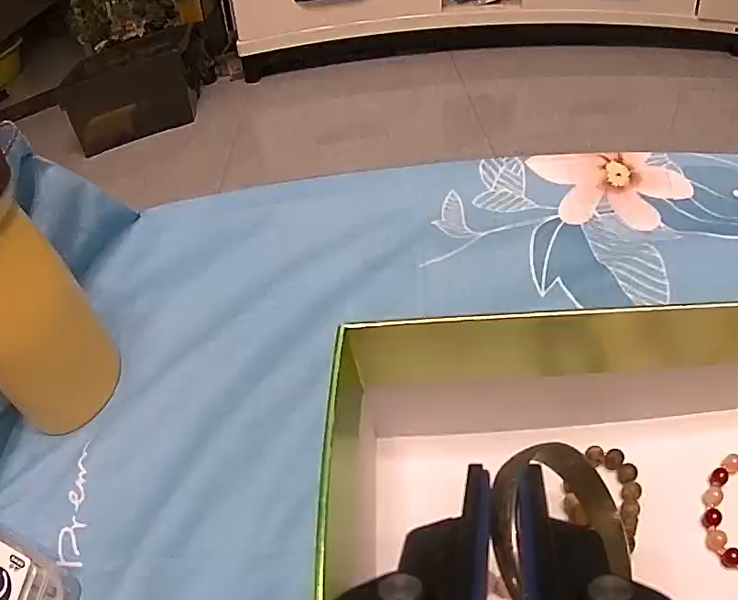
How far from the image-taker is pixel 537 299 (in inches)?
10.90

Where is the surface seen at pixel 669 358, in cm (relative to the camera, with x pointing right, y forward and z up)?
(11.0, 18.5, -2.1)

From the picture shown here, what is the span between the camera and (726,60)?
5.035 ft

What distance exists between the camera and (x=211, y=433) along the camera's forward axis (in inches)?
9.72

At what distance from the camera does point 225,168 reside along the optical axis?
1.298 metres

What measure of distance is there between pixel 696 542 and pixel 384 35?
65.50 inches

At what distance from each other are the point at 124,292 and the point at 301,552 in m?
0.203

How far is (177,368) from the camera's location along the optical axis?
27.7 centimetres

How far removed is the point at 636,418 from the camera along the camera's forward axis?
0.215 meters

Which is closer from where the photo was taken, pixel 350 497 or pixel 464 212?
pixel 350 497

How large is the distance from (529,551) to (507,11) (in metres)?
1.700

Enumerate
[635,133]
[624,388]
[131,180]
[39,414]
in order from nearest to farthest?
[624,388] < [39,414] < [635,133] < [131,180]

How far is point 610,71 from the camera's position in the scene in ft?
4.824

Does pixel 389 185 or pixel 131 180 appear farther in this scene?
pixel 131 180

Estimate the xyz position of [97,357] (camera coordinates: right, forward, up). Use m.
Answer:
(-0.144, 0.269, -0.027)

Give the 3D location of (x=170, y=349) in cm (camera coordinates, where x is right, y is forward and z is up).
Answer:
(-10.7, 28.7, -2.4)

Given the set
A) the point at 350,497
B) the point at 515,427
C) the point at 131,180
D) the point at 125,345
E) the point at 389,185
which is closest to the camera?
the point at 350,497

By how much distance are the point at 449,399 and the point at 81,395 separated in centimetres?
18.7

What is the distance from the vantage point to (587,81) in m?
1.430

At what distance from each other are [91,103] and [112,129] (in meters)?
0.106

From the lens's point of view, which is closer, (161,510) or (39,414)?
(161,510)

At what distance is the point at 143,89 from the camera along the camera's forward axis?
55.52 inches
